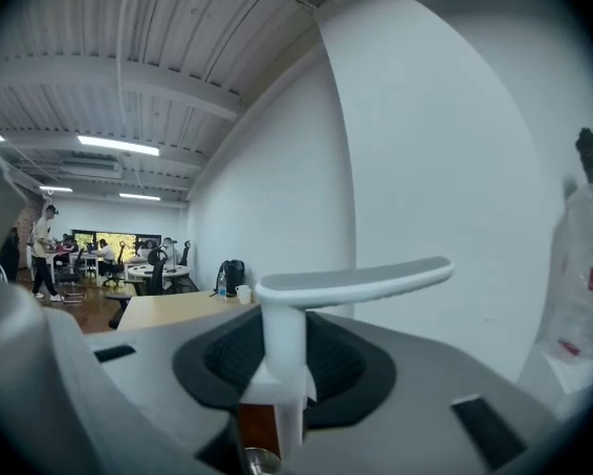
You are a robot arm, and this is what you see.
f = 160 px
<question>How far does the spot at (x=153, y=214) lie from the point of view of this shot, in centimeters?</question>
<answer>380.1 cm</answer>
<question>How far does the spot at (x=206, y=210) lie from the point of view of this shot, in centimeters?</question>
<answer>256.7 cm</answer>
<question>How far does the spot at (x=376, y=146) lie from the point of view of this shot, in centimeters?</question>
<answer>41.3 cm</answer>
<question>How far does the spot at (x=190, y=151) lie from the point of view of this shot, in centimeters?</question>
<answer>255.0 cm</answer>
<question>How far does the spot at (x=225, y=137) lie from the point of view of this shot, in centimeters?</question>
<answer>178.5 cm</answer>
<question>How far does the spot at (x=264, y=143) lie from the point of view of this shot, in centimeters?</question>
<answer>129.1 cm</answer>
